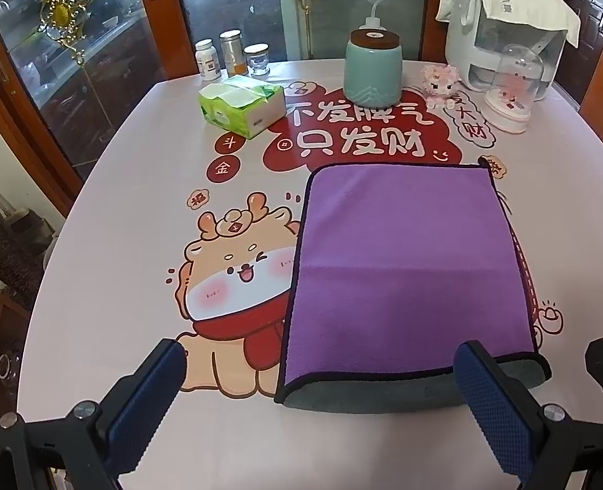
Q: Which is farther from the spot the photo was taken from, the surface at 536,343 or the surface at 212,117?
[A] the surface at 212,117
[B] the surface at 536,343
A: A
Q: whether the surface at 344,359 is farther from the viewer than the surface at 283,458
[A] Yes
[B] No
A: A
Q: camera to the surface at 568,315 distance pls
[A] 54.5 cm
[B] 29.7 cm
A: B
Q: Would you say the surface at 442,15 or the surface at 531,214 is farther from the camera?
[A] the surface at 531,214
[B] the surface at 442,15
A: B
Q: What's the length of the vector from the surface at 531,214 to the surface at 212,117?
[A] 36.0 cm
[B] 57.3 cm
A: B
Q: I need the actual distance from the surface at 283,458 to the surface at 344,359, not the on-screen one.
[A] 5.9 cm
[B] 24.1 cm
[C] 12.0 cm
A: C
